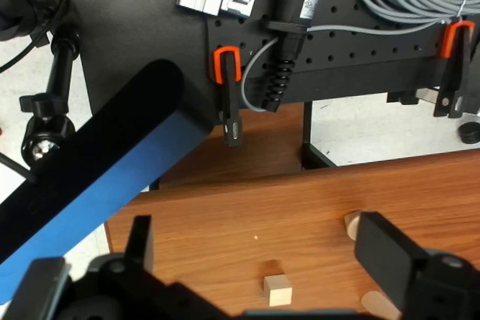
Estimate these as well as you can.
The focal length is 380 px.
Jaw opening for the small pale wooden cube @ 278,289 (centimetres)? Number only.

3.8

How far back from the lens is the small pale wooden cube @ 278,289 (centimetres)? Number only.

51.9

